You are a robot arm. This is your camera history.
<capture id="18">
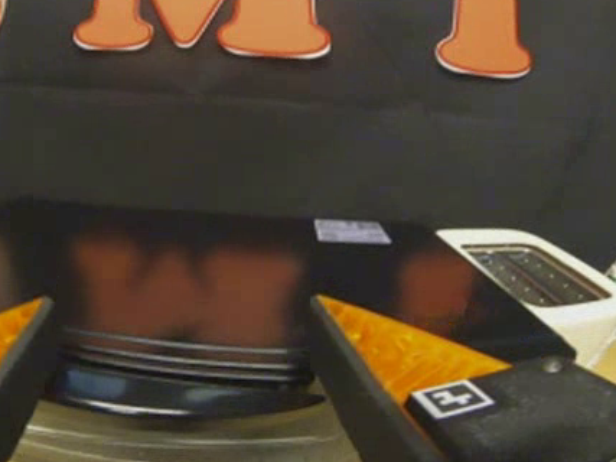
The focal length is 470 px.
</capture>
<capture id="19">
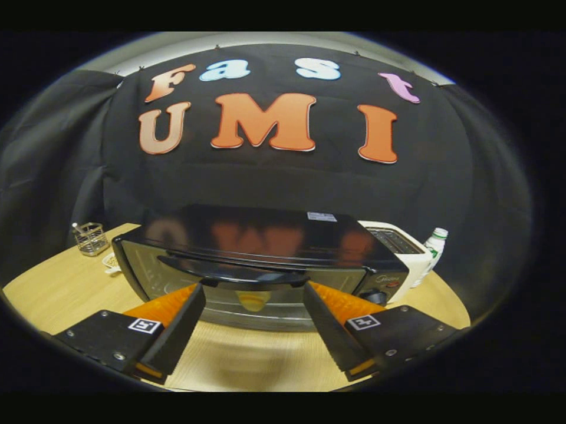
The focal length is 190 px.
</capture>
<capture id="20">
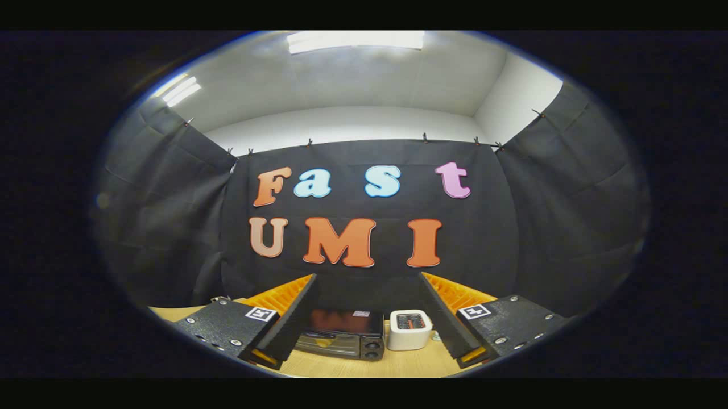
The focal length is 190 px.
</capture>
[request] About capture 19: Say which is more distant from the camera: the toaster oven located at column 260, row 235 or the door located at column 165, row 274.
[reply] The toaster oven.
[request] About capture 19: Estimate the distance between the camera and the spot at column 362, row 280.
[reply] 7.4 in.
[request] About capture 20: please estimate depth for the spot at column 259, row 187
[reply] 45.1 in.
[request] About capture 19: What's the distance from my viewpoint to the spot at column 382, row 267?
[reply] 7.3 in.
